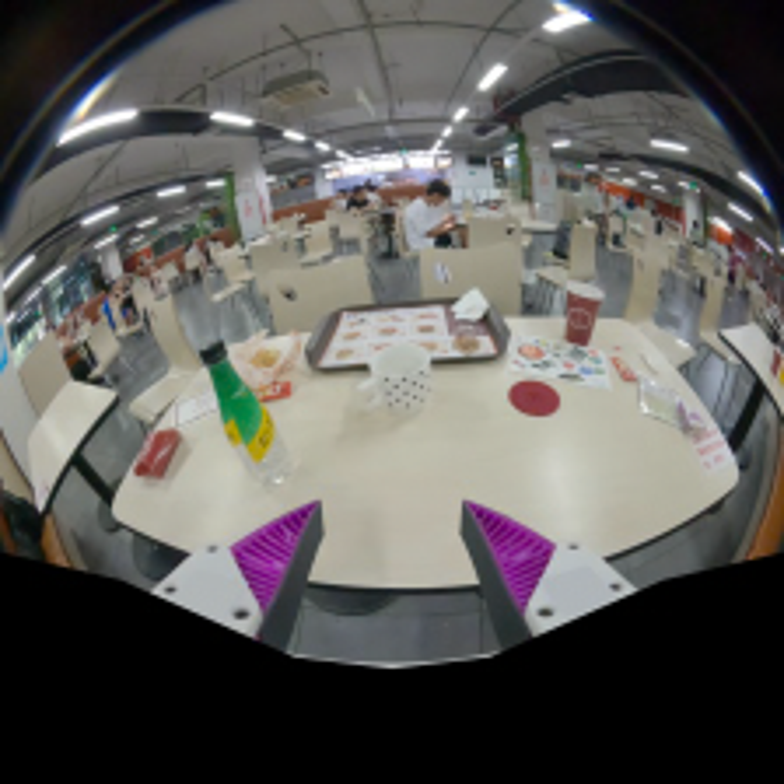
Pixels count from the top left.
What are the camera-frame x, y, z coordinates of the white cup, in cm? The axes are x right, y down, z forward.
(0.9, -1.4, 41.6)
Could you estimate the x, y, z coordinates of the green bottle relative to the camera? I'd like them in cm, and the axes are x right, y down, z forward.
(-16.8, 4.1, 32.8)
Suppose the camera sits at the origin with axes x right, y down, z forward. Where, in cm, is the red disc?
(23.0, 1.1, 46.7)
